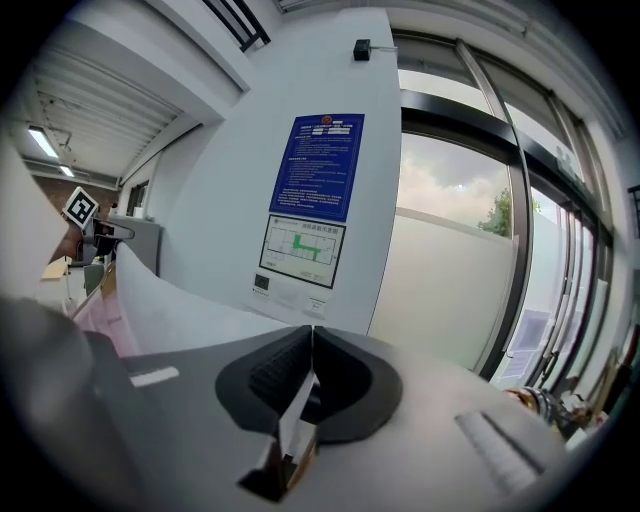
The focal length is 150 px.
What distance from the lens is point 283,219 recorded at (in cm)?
53.8

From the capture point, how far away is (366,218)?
17.99 inches

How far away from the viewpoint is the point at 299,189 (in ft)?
1.705

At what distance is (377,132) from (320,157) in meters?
0.231

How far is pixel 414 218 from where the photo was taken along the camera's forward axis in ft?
2.336

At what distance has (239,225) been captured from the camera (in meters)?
0.605

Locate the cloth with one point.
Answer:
(179, 311)

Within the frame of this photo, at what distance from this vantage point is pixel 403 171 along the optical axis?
2.409 ft

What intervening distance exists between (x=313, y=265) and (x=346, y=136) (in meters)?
0.487

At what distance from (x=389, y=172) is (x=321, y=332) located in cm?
52.1

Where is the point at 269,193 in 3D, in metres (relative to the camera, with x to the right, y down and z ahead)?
(-0.190, -0.236, 0.559)

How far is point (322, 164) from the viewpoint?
1.629 ft

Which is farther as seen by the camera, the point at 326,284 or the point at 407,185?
the point at 407,185

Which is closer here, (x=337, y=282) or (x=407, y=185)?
(x=337, y=282)

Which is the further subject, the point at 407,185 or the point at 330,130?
the point at 407,185

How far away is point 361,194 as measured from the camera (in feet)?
1.510

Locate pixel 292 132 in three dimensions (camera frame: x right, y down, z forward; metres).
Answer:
(-0.107, -0.512, 0.537)

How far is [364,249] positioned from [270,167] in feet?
1.624
